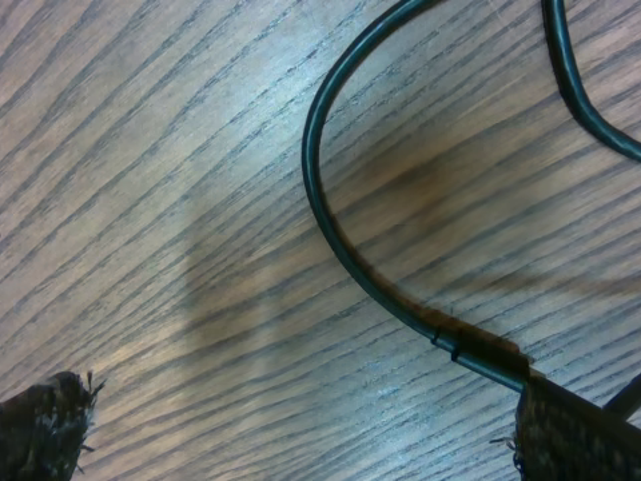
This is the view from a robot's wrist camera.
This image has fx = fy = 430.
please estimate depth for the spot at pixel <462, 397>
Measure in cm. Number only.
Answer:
14.4
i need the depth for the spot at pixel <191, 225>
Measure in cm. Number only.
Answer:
14.0
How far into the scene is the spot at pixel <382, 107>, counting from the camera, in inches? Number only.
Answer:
4.9
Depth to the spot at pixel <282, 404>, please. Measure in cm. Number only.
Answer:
15.3
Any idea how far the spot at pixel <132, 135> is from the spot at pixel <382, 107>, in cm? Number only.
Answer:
7.8
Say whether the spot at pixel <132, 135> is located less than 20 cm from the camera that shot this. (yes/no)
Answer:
Yes.
